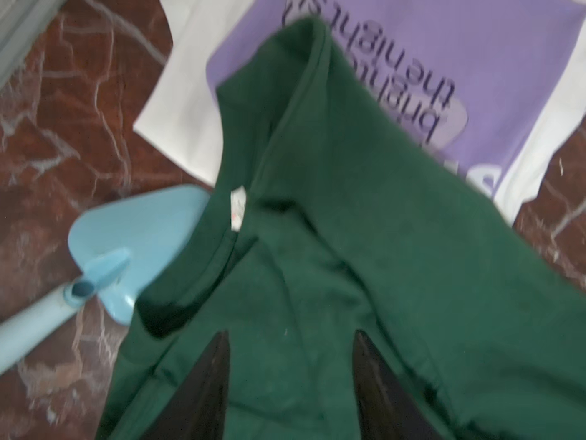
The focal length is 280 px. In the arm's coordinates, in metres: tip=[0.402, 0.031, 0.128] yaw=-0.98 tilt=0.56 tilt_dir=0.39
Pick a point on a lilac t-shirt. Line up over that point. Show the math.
Lilac t-shirt: pixel (433, 25)
Spot straight below the gripper: (268, 278)
Gap right in the picture ≈ 0.105 m
Gap up in the picture ≈ 0.156 m
Picture right, in the arm's axes = (cos(yaw), sin(yaw)) = (cos(-0.98), sin(-0.98)) = (0.557, -0.830)
Picture up, in the arm's axes = (-sin(yaw), cos(yaw)) = (0.830, 0.557)
Move = gap right × picture right + gap up × picture up = 0.105 × (0.557, -0.830) + 0.156 × (0.830, 0.557) = (0.188, 0.000) m
Target = tip + move = (0.402, 0.031) + (0.188, 0.000) = (0.590, 0.031) m
Length of the move = √(0.188² + 0.000²) = 0.188 m
Lined up to begin with (within 0.02 m)? 0.188 ≥ 0.02, so no
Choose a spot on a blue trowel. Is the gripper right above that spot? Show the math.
Blue trowel: pixel (133, 242)
Spot straight below the gripper: (268, 278)
Gap right in the picture ≈ -0.085 m
Gap up in the picture ≈ 0.026 m
Picture right, in the arm's axes = (cos(yaw), sin(yaw)) = (cos(-0.98), sin(-0.98)) = (0.557, -0.830)
Picture up, in the arm's axes = (-sin(yaw), cos(yaw)) = (0.830, 0.557)
Move = gap right × picture right + gap up × picture up = -0.085 × (0.557, -0.830) + 0.026 × (0.830, 0.557) = (-0.026, 0.085) m
Target = tip + move = (0.402, 0.031) + (-0.026, 0.085) = (0.376, 0.116) m
Length of the move = √((-0.026)² + 0.085²) = 0.089 m
Lined up (within 0.02 m)? 0.089 ≥ 0.02, so no
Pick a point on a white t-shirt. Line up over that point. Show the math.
White t-shirt: pixel (194, 69)
Spot straight below the gripper: (268, 278)
Gap right in the picture ≈ -0.047 m
Gap up in the picture ≈ 0.125 m
Picture right, in the arm's axes = (cos(yaw), sin(yaw)) = (cos(-0.98), sin(-0.98)) = (0.557, -0.830)
Picture up, in the arm's axes = (-sin(yaw), cos(yaw)) = (0.830, 0.557)
Move = gap right × picture right + gap up × picture up = -0.047 × (0.557, -0.830) + 0.125 × (0.830, 0.557) = (0.078, 0.109) m
Target = tip + move = (0.402, 0.031) + (0.078, 0.109) = (0.480, 0.140) m
Length of the move = √(0.078² + 0.109²) = 0.134 m
Lined up to begin with (within 0.02 m)? 0.134 ≥ 0.02, so no
